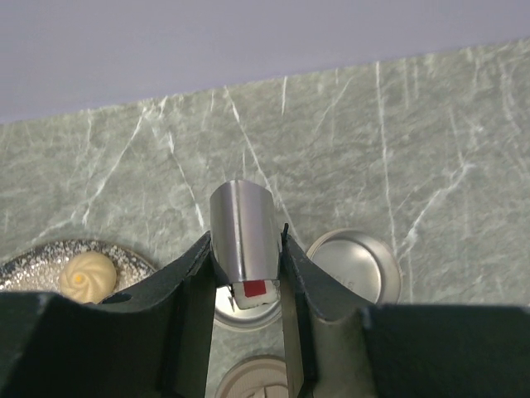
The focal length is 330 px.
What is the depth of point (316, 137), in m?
0.462
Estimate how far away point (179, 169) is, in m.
0.433
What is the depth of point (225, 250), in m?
0.123
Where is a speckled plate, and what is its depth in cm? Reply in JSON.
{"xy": [34, 271], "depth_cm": 37.5}
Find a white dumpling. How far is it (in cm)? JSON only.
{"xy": [87, 279], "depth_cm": 34.7}
